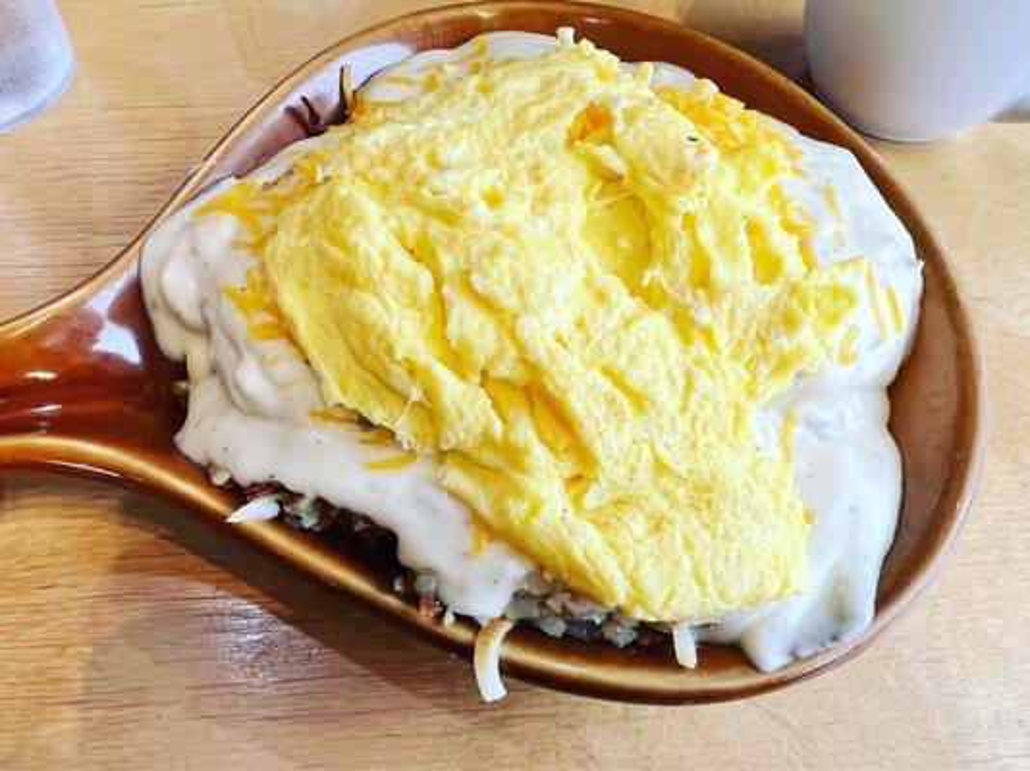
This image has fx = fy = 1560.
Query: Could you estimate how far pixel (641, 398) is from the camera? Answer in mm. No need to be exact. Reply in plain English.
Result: I'd say 373mm.
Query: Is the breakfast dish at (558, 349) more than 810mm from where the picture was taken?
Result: nope
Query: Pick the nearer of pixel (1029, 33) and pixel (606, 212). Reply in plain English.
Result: Pixel (606, 212), it seems.
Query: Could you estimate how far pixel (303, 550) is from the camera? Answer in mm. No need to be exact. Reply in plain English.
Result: About 384mm from the camera.
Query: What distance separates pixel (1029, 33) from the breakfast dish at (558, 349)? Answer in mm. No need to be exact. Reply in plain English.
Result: The distance is about 212mm.
